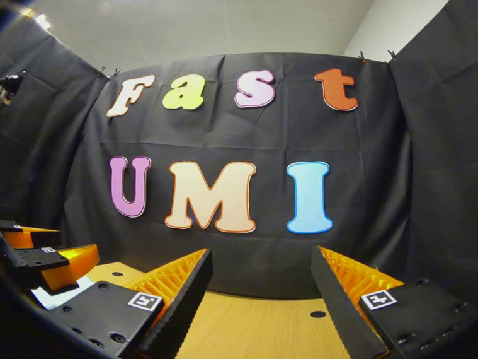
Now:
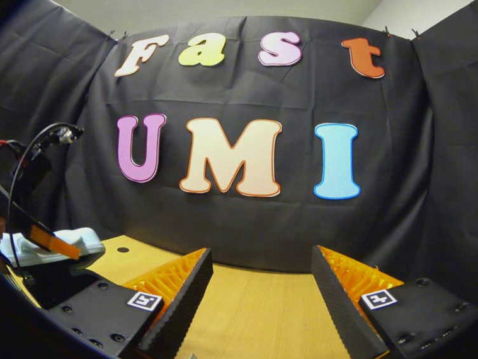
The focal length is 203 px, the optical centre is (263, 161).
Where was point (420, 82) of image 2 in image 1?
[396, 107]
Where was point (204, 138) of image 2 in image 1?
[185, 180]
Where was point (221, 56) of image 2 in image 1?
[200, 99]
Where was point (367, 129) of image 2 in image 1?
[339, 164]
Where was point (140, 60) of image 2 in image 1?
[129, 101]
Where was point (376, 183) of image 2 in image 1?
[350, 215]
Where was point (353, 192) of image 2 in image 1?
[326, 226]
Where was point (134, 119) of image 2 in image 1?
[124, 160]
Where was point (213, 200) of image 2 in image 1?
[195, 235]
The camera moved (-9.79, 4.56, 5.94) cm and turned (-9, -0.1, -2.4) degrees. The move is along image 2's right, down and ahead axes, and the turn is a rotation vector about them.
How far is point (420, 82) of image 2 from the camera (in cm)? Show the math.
In image 1: (396, 107)
Lens distortion: too large to triangulate
Estimated depth ≈ 70.6 cm
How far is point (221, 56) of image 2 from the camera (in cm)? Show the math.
In image 1: (200, 99)
Lens distortion: too large to triangulate
Estimated depth ≈ 81.1 cm
